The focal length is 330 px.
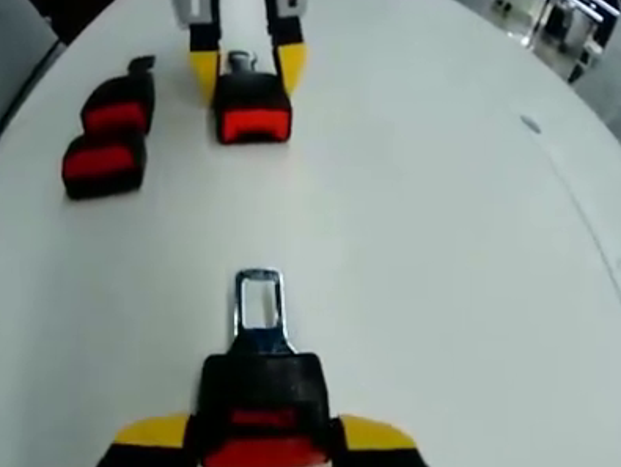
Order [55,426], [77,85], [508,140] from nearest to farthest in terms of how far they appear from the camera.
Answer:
[55,426]
[77,85]
[508,140]

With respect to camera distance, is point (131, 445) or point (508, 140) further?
point (508, 140)

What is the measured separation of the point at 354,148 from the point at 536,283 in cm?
16.6

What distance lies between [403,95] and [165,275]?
0.923 feet

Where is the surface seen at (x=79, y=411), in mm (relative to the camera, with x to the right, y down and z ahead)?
(-100, 77, 104)

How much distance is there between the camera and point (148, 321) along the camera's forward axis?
0.450ft

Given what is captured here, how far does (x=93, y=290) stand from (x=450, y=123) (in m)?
0.32

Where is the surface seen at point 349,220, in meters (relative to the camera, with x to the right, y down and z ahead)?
(0.023, -0.008, 0.194)

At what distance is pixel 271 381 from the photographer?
113mm

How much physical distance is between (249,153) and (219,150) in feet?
0.07

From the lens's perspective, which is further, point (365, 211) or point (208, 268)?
point (365, 211)

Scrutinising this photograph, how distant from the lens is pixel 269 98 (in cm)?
20.8

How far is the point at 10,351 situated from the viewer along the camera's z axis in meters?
0.11

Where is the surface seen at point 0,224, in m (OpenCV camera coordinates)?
(-0.202, -0.014, 0.149)

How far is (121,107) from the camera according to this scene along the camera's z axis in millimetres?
186

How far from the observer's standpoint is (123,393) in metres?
0.12

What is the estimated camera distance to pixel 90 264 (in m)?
0.15

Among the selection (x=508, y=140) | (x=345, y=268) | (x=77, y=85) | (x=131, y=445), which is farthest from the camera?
(x=508, y=140)

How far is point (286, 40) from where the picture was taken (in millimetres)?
212

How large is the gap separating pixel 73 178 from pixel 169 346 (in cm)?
11.6

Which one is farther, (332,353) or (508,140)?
(508,140)

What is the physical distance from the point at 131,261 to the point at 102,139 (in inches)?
3.13

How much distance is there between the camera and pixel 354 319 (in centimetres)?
15.8
